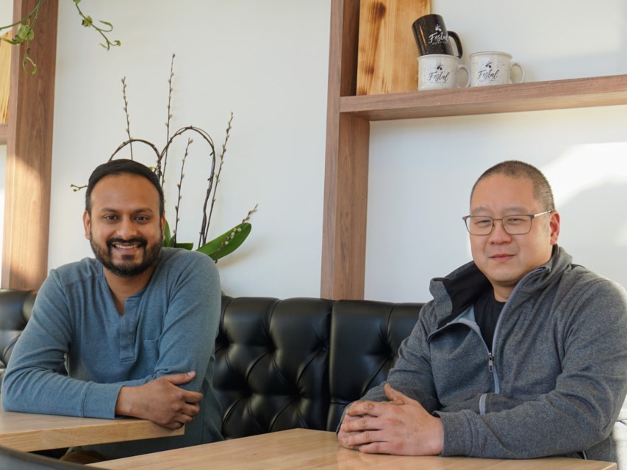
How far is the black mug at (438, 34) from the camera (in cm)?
235.4
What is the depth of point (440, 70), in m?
2.350
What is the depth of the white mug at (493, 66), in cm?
228.9
